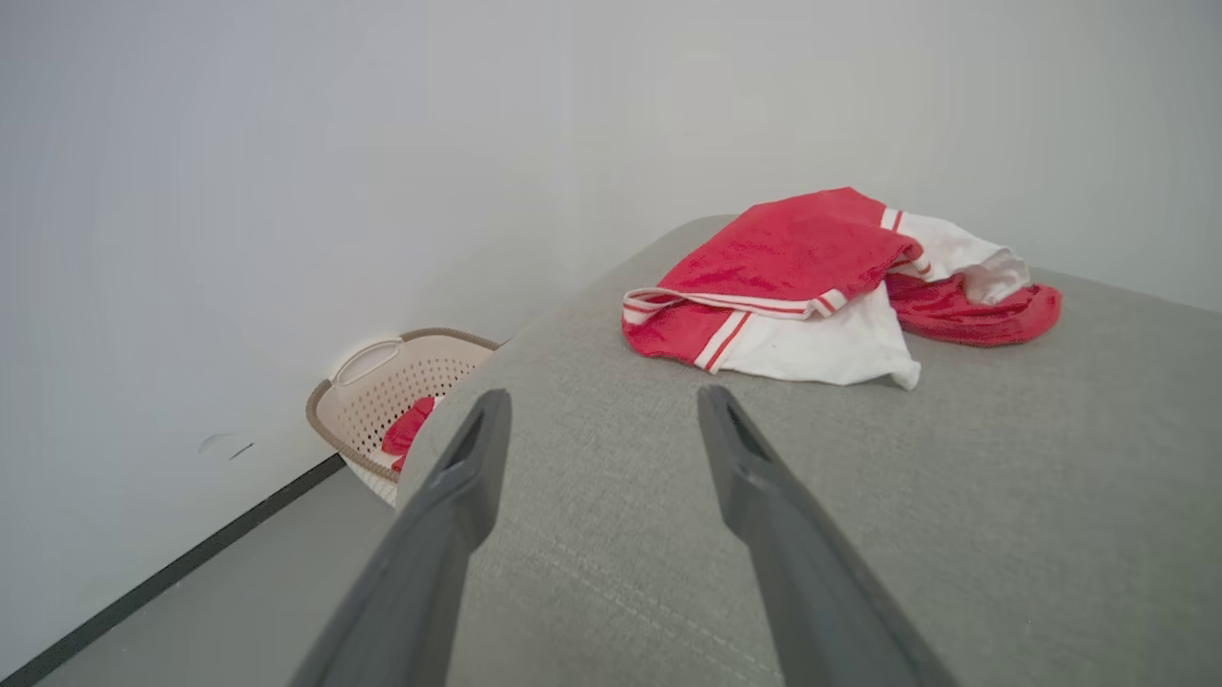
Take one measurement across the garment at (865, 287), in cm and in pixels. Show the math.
True size ≈ 27.8 cm
Edges: (670, 271), (1059, 304)
Size in pixels = √((1059 − 670)² + (304 − 271)²) = 390 px
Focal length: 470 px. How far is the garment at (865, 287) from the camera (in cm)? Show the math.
Depth = focal length × true size ÷ size in pixels = 470 × 27.8 ÷ 390 = 33.5 cm
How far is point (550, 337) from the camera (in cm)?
37.7
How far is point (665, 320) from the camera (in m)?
0.355
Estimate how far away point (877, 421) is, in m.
0.268
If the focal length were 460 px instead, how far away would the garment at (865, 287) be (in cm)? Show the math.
Depth = focal length × true size ÷ size in pixels = 460 × 27.8 ÷ 390 = 32.8 cm
